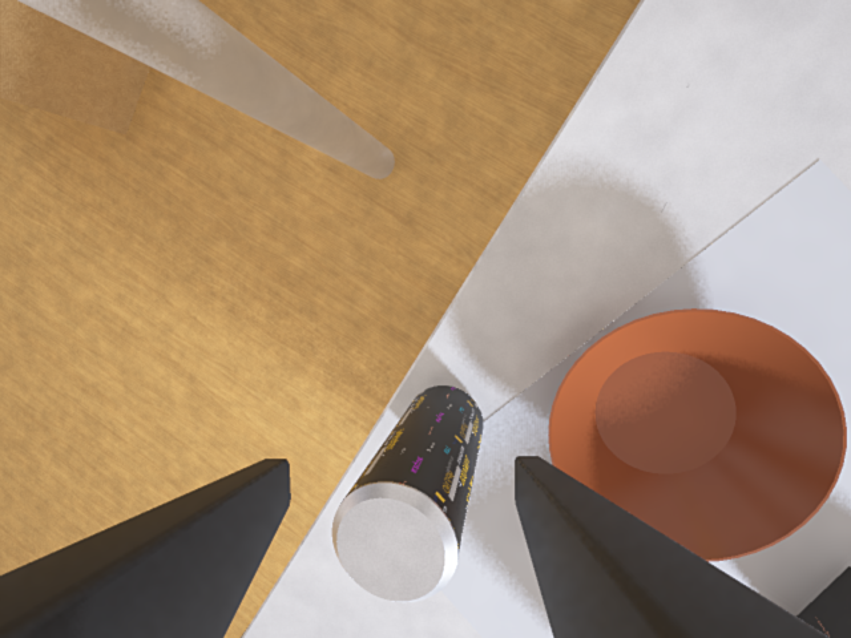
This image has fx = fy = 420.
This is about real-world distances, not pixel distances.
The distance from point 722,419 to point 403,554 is 210 mm.
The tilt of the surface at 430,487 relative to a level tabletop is 90°.
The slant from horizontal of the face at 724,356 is 50°.
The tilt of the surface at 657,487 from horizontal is 50°.
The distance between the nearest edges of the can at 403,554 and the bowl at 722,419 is 40 mm.
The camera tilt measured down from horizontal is 75°.
